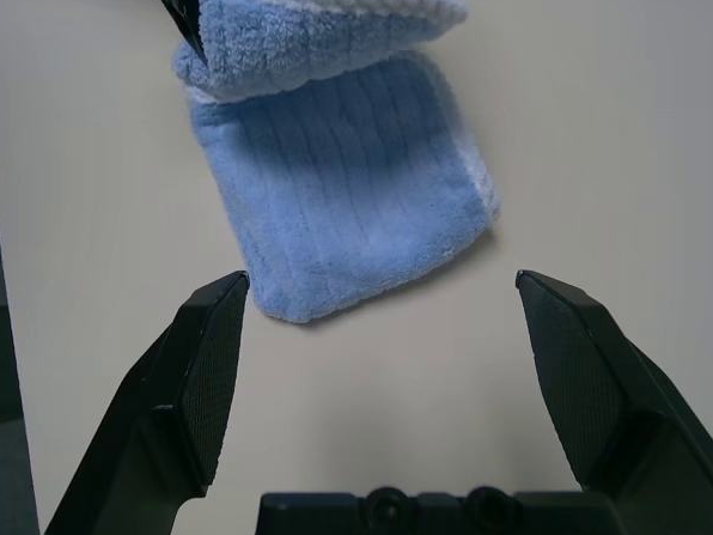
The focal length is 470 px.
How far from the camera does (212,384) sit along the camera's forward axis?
9.7cm

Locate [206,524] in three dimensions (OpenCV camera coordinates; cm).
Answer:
(-7.8, 13.3, 24.0)

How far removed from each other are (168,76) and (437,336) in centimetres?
22.1

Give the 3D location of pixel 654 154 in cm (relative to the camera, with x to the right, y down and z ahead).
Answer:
(17.2, -6.5, 27.2)

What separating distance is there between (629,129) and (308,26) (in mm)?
207

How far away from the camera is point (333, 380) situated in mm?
252

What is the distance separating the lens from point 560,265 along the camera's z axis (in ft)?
0.867

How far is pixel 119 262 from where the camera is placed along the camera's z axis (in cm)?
25.6

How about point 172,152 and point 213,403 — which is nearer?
point 213,403

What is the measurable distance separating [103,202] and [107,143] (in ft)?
0.120

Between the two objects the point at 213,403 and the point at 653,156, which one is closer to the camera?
the point at 213,403

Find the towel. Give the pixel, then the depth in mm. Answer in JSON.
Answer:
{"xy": [337, 201], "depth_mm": 242}

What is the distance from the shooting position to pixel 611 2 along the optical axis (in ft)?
0.934

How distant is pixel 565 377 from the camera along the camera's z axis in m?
0.100

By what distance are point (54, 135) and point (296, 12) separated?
0.607ft

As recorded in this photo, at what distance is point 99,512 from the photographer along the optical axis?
63mm

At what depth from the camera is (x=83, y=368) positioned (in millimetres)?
245

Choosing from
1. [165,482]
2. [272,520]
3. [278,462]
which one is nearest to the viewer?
[272,520]
